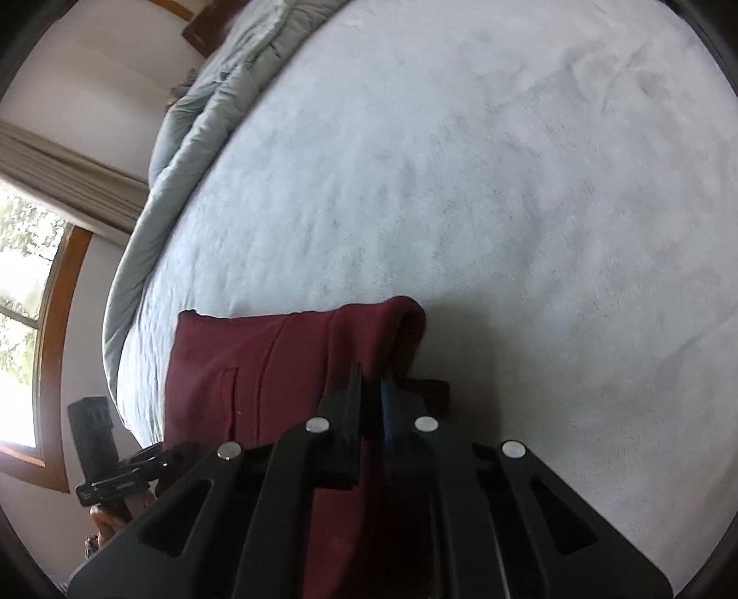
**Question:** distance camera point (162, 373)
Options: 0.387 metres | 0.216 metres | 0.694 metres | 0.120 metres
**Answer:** 0.387 metres

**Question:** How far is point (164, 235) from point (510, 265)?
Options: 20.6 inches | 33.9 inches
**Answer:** 33.9 inches

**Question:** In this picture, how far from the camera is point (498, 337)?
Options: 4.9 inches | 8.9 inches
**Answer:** 4.9 inches

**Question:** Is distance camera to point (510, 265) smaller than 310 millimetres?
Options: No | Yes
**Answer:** Yes

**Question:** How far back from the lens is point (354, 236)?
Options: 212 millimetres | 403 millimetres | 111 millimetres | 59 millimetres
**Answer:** 212 millimetres

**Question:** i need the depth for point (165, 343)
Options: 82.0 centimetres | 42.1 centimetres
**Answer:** 42.1 centimetres

